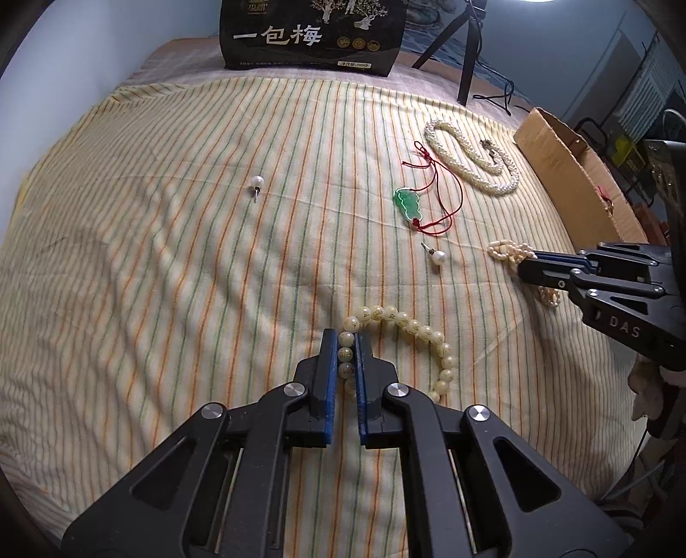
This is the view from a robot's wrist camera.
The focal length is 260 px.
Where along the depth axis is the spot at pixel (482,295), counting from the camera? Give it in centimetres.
Estimated at 15.3 cm.
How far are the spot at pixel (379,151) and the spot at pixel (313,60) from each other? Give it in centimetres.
Approximately 20.2 cm.
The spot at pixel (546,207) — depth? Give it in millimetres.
Its depth is about 218 mm.
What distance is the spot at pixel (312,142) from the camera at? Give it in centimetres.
18.9 cm from the camera.
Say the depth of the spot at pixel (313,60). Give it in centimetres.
Roughly 26.4 cm from the viewpoint.
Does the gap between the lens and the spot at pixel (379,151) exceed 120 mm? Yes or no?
yes
